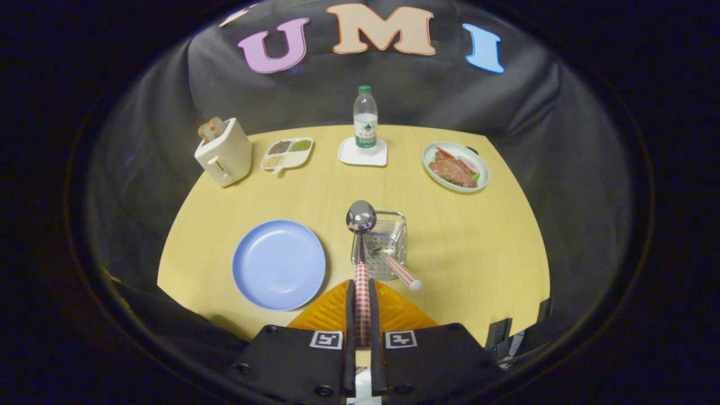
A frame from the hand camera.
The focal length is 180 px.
estimated depth of the point at (316,311): 93 mm
estimated depth of the point at (327,110): 592 mm
estimated depth of the blue plate at (278,264): 327 mm
estimated depth of the point at (444,140): 562 mm
estimated depth of the point at (324,345): 55 mm
estimated depth of the point at (445,214): 388 mm
